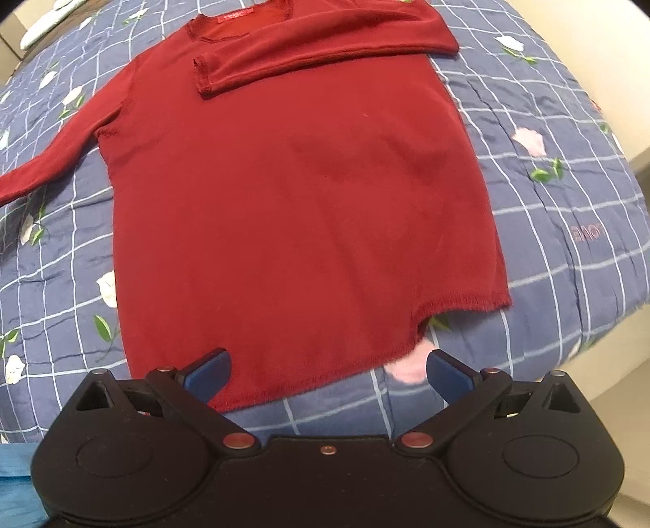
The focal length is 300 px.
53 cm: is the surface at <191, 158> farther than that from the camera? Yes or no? no
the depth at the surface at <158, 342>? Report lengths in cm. The depth is 22.3 cm.
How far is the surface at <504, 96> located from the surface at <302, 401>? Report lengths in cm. Looks like 42.6 cm.
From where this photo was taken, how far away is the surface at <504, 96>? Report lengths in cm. Estimated at 29.2 cm.
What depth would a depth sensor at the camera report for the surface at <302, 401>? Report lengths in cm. That's 22.5 cm.
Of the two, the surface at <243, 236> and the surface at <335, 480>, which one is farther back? The more distant is the surface at <243, 236>.
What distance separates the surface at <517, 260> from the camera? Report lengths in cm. The camera is 24.3 cm from the surface at <517, 260>.
